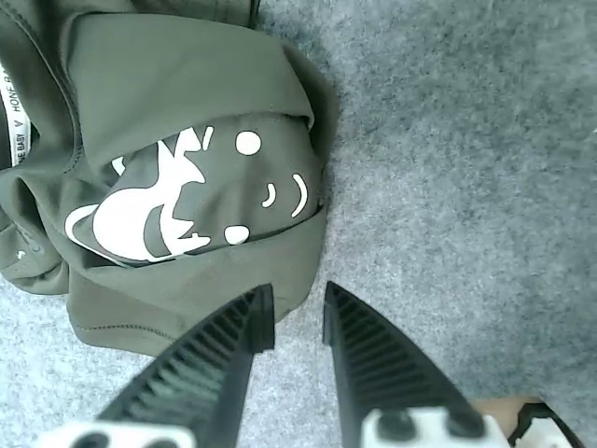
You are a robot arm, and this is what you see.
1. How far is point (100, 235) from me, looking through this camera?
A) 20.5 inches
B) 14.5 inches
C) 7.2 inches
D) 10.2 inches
C) 7.2 inches
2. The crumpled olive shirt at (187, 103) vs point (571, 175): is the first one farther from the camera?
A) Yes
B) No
B) No
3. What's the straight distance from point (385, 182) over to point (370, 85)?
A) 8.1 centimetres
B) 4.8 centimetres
B) 4.8 centimetres
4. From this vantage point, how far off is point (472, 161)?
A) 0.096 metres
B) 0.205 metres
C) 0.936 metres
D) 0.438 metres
B) 0.205 metres
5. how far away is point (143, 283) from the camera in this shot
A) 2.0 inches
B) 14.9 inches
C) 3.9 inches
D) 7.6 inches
D) 7.6 inches
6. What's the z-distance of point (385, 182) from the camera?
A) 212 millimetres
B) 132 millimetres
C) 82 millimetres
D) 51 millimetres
A) 212 millimetres
